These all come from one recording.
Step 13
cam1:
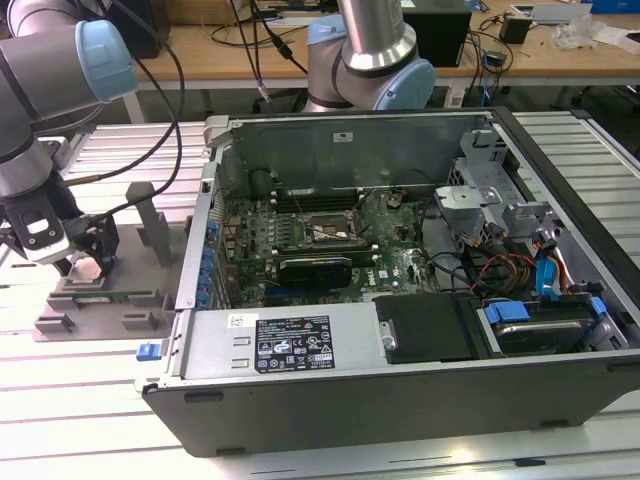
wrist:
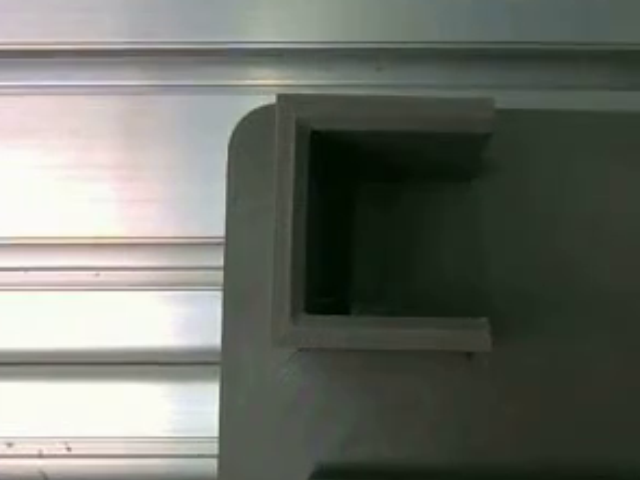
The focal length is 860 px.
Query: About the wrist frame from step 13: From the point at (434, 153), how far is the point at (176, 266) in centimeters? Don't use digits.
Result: Six centimetres.
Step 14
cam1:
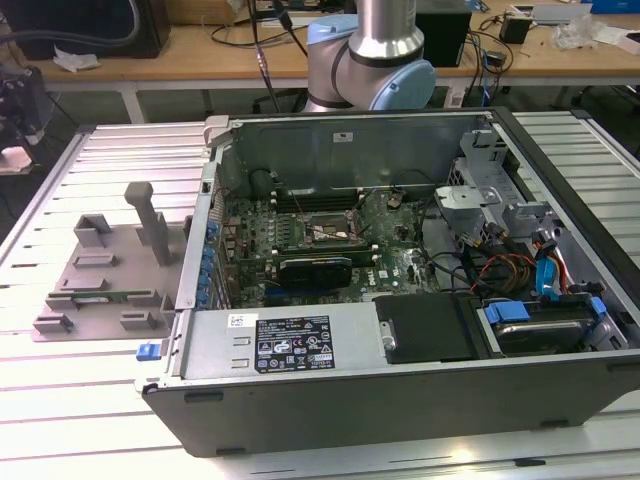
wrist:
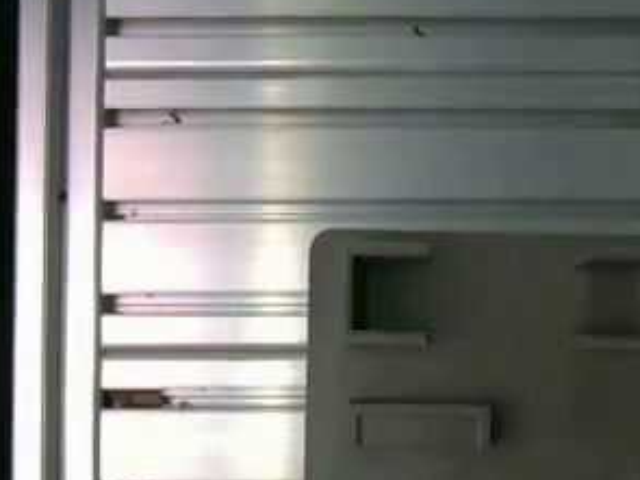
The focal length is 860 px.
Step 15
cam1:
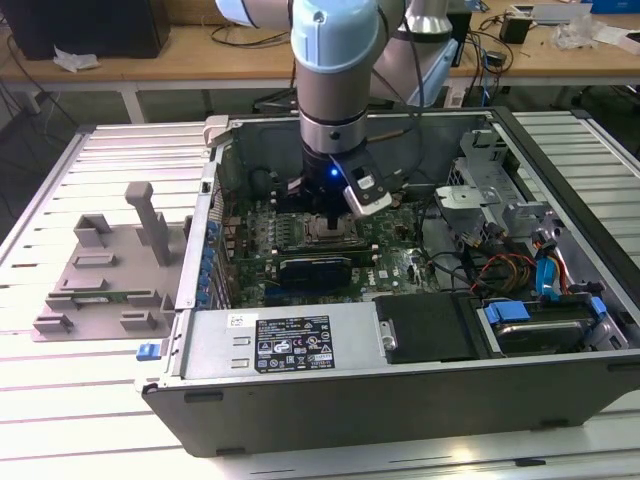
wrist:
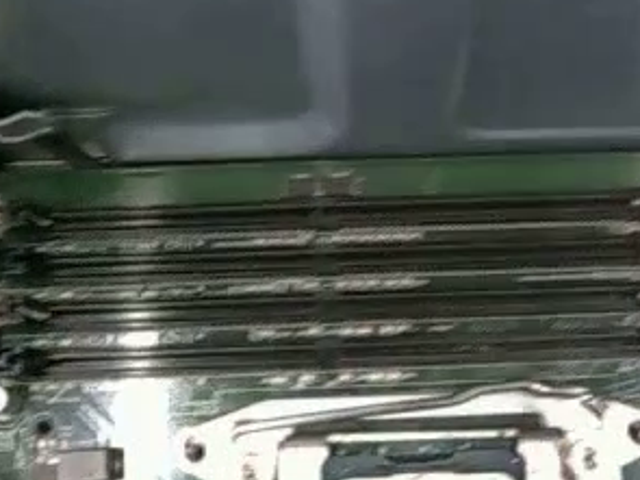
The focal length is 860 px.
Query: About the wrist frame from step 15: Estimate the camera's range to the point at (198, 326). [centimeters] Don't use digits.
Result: Nineteen centimetres.
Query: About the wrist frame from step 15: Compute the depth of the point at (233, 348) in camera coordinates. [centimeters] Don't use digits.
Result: Nineteen centimetres.
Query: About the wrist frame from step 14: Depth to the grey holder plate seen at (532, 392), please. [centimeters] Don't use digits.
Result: Thirty-five centimetres.
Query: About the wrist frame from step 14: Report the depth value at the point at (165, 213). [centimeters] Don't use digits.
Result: Thirty-eight centimetres.
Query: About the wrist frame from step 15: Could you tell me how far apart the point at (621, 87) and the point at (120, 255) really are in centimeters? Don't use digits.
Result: Eleven centimetres.
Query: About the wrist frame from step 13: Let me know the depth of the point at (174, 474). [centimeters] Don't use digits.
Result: Seventeen centimetres.
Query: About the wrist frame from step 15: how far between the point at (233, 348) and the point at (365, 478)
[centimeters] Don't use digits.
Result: Four centimetres.
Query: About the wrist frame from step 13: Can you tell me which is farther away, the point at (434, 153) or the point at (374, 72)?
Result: The point at (374, 72).
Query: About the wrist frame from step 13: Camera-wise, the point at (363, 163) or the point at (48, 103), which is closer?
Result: The point at (363, 163).
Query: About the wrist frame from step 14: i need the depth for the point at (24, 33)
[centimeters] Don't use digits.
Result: Thirty-nine centimetres.
